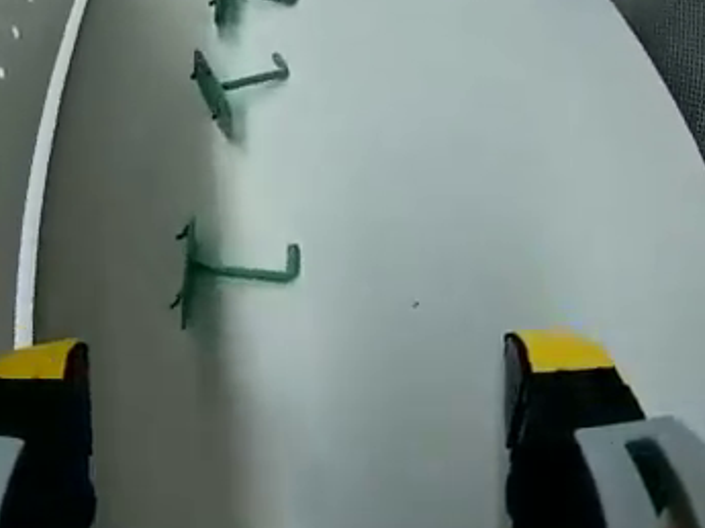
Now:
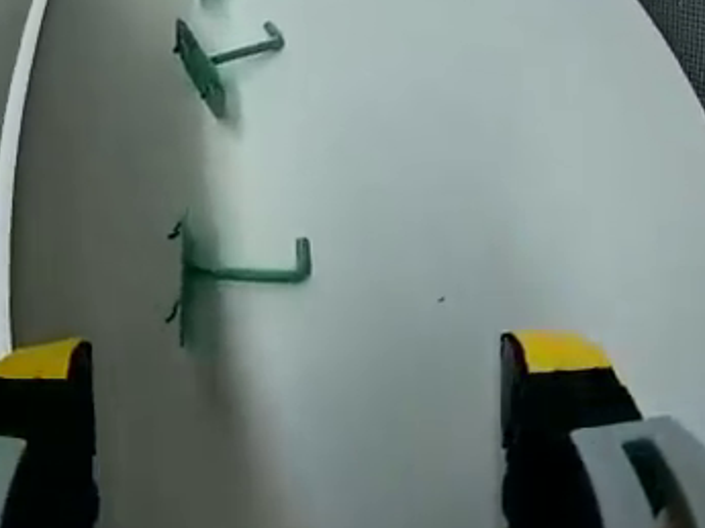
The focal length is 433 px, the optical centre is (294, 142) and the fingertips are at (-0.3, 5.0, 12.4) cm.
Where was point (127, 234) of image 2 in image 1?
[142, 238]
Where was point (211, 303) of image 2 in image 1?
[211, 297]
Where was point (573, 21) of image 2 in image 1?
[567, 55]
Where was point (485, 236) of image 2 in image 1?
[469, 248]
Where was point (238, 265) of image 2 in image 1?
[236, 264]
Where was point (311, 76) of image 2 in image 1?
[313, 102]
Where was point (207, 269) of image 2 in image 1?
[208, 266]
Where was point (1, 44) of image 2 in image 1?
[38, 65]
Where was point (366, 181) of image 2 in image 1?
[357, 195]
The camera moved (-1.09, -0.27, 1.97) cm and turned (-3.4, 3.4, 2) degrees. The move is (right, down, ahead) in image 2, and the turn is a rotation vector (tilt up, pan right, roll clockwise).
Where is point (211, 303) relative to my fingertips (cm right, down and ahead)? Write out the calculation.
Match in image 1: (211, 297)
Lens distortion: small
Without the rotation = (211, 297) rotated by (3.4, -3.4, -2) degrees = (191, 274)
Shift in y = 274 − 303 = -29 px
Pixels from centre = 274 − 142 = 132 px
Depth = (focal length × move down − pixels from centre × move ahead) ÷ shift = (433 × (-0.27) − 132 × 1.97) ÷ (-29) = (-116.91 − 260.04) ÷ (-29) = -376.95 ÷ (-29) = 13.0 cm
Right of the camera ≈ -2.6 cm
Down from the camera ≈ 5.2 cm
From the fingertips = (right, down, depth) − fingertips = (-2.6, 5.2, 13.0) − (-0.3, 5.0, 12.4) = (-2.3, 0.2, 0.6) cm
Between the fingers? maybe
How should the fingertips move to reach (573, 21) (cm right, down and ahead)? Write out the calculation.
Match in image 1: (567, 55)
Lens distortion: too large to triangulate
Estimated depth ≈ 18.9 cm
Right of the camera ≈ 14.8 cm
Down from the camera ≈ -6.4 cm
From the fingertips = (right, down, depth) − fingertips = (14.8, -6.4, 18.9) − (-0.3, 5.0, 12.4) = (15.1, -11.4, 6.5) cm
Between the fingers? no
